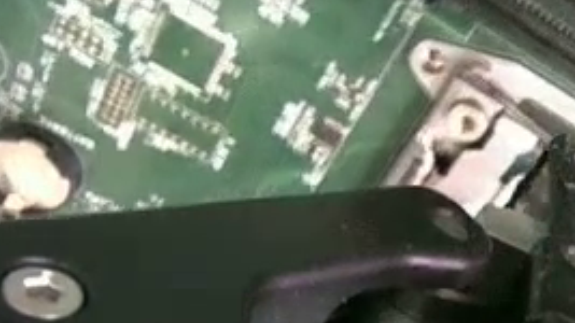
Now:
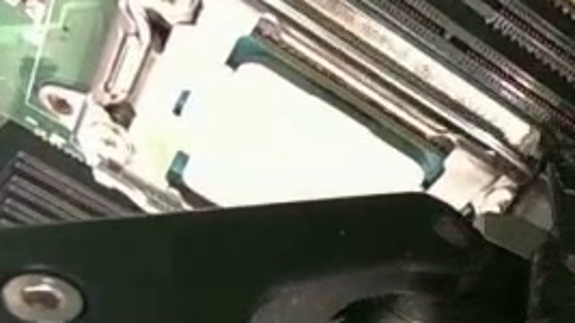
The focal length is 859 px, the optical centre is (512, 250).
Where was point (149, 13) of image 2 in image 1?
[435, 145]
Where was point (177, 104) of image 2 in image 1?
hidden
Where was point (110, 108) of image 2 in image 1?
hidden
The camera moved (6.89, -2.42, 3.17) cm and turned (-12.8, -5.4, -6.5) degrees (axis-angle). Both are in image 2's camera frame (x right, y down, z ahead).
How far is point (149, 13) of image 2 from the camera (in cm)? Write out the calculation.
Same point in image 1: (435, 145)
Lens distortion: small
Without the rotation = (435, 145) rotated by (12.8, 5.4, 6.5) degrees = (539, -62)
Disparity in x = 539 - 149 = 390 px
Pixels from centre = 539 - 512 = 27 px
Depth = (focal length * move right - pixels from centre * move ahead) / disparity = (859 * 6.89 - 27 * 3.17) / 390 = (5918.51 - 85.59) / 390 = 5832.92 / 390 = 15.0 cm
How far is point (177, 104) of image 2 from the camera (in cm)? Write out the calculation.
Same point in image 1: hidden, so can't triangulate
Depth ≈ 15.9 cm
